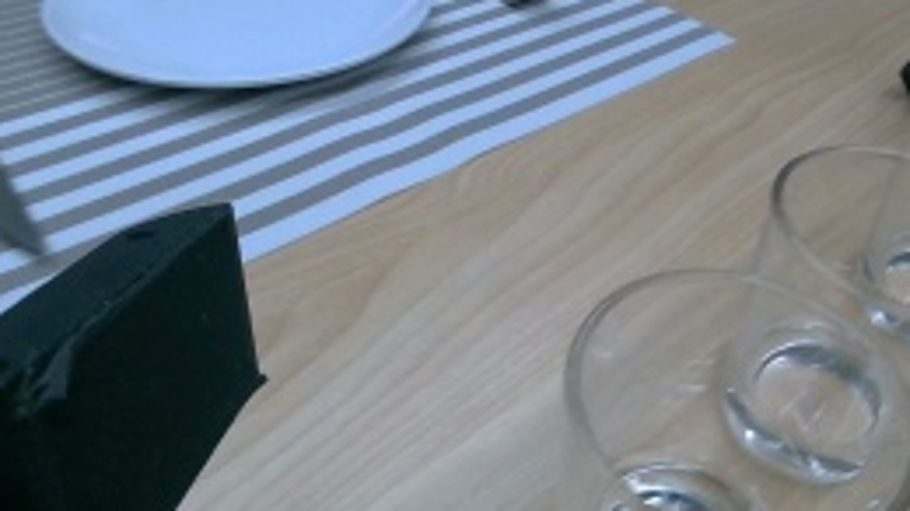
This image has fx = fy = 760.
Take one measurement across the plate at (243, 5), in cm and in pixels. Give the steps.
Physical span ≈ 19.9 cm
Edges: (43, 7), (428, 7)
Span in the image = 428 - 43 = 385 px
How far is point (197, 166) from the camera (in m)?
0.333
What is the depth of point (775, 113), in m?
0.418
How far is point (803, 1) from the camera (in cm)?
53.4
